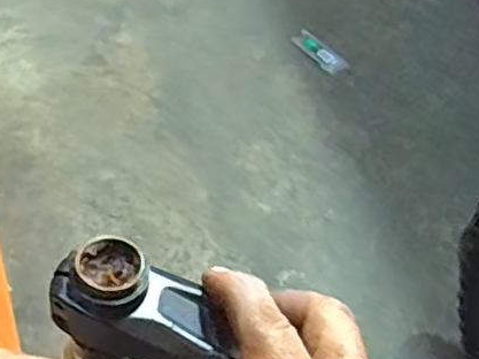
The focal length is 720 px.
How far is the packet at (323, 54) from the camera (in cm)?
119.7
